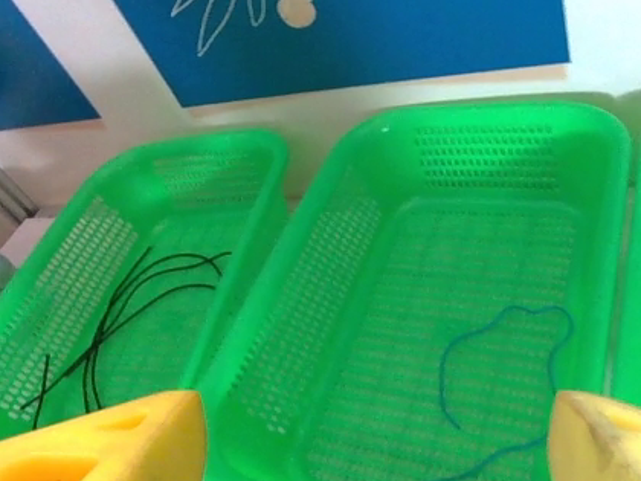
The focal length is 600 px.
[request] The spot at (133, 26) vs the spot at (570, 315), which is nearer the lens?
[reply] The spot at (570, 315).
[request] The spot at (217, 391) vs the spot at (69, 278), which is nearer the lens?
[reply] The spot at (217, 391).
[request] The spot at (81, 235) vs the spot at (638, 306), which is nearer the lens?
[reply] The spot at (638, 306).
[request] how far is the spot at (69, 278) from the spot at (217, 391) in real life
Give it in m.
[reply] 0.304 meters.
